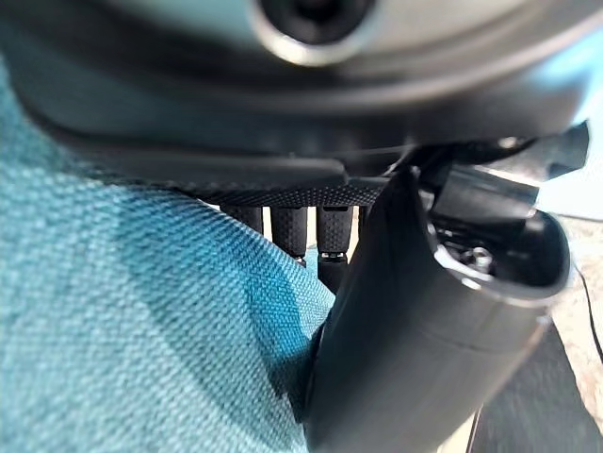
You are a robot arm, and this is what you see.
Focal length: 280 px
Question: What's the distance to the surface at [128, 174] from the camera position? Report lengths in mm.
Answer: 64

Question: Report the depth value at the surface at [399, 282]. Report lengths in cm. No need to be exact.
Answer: 6

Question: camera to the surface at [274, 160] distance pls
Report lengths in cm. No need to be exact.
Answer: 6

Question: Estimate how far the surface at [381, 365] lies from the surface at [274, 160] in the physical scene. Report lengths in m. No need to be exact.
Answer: 0.05

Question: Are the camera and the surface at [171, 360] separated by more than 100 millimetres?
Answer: No.

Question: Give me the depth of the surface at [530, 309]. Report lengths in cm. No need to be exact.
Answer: 5

